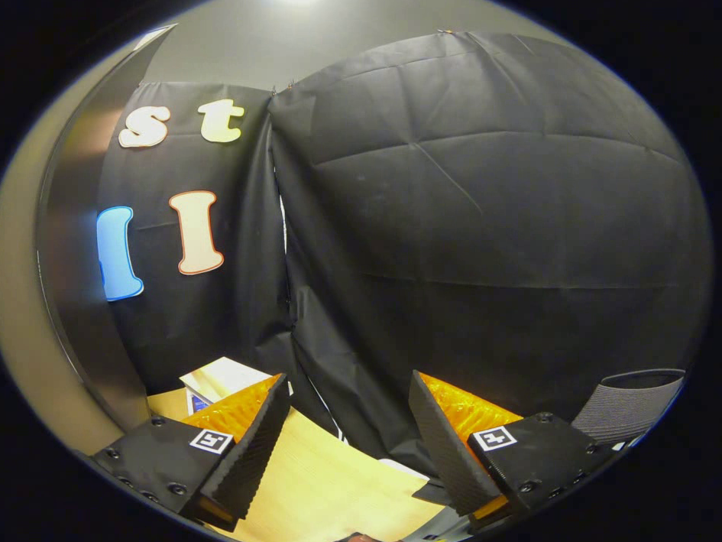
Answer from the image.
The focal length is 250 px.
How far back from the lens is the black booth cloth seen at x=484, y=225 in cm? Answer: 45.9
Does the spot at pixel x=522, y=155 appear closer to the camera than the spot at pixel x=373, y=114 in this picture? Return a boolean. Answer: true
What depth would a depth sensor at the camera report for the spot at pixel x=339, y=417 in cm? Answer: 87.5
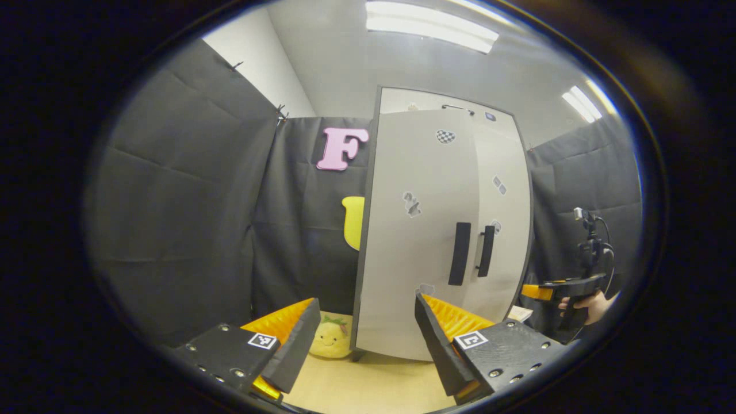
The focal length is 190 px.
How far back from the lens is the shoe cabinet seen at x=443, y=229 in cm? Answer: 41.0
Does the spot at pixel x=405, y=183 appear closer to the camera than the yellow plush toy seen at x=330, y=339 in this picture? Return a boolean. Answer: true
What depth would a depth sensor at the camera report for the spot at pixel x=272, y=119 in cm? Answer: 107.6
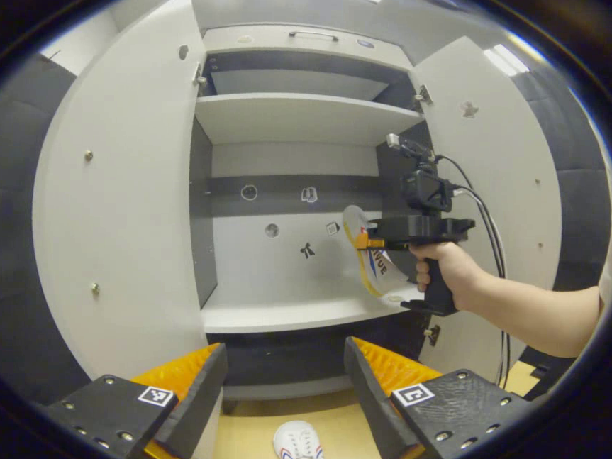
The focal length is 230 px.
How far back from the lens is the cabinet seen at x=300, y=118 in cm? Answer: 45.5
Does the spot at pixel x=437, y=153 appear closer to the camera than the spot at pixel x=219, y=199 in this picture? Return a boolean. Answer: true
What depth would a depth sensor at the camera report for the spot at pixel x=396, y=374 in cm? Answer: 8.8
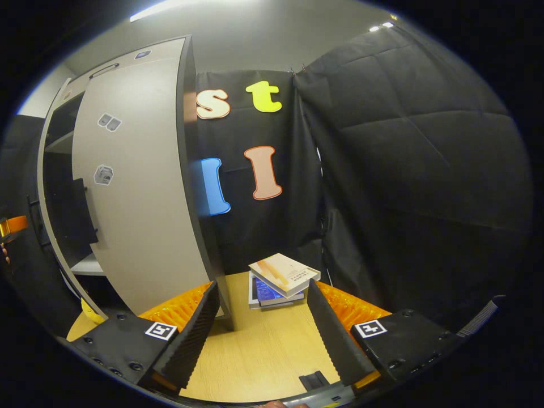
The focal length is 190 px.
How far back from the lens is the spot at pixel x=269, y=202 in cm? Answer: 95.5
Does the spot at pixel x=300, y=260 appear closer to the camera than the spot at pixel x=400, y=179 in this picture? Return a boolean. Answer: false
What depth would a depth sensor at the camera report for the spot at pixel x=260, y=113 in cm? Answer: 88.9
